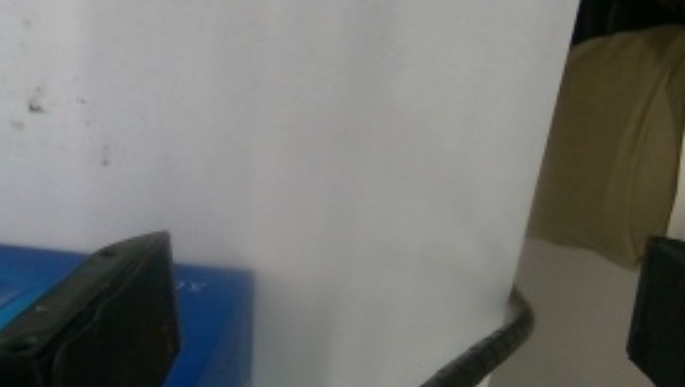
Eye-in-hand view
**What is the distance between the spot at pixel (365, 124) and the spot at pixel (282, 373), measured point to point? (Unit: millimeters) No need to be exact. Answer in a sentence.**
The direct distance between the spot at pixel (365, 124) and the spot at pixel (282, 373) works out to 151 millimeters.

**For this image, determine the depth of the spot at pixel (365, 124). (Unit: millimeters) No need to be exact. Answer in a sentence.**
The distance between the lens and the spot at pixel (365, 124) is 270 millimeters.

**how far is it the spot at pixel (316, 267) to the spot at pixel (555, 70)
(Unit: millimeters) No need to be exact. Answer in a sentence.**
Measured in 3D, the distance from the spot at pixel (316, 267) to the spot at pixel (555, 70) is 157 millimeters.

